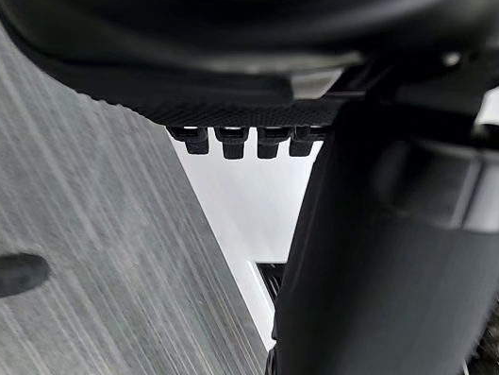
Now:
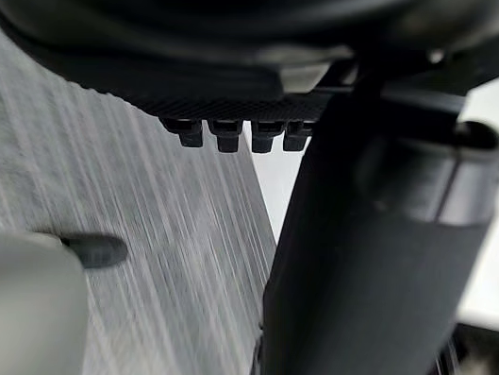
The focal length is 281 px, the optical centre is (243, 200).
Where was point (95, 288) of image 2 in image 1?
[18, 315]
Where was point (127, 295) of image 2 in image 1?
[58, 313]
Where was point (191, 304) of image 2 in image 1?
[133, 307]
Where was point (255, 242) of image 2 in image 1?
[191, 232]
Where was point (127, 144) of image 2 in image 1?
[27, 150]
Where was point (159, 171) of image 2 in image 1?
[72, 175]
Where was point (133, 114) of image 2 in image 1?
[28, 116]
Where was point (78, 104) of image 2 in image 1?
out of view
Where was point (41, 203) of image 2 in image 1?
out of view
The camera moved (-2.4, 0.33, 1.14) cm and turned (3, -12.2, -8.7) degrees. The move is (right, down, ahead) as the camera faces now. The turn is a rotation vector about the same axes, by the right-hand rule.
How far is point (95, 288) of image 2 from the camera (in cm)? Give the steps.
In image 1: (18, 315)
Lens distortion: small
Corrected for the turn = (18, 315) rotated by (-3, 12.2, 8.7) degrees = (87, 288)
Parallax in x = 87 − 95 = -8 px, too small to triangulate
Estimated depth ≈ 55.6 cm
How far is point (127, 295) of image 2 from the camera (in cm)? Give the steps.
In image 1: (58, 313)
Lens distortion: small
Corrected for the turn = (58, 313) rotated by (-3, 12.2, 8.7) degrees = (118, 294)
Parallax in x = 118 − 127 = -9 px, too small to triangulate
Estimated depth ≈ 58.4 cm
